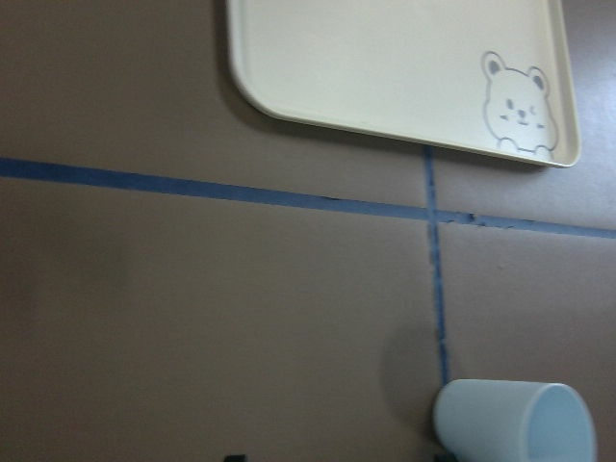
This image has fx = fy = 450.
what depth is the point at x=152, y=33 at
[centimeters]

around 27.4 centimeters

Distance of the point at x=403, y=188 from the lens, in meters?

around 0.359 meters

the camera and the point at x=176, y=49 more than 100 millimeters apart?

yes

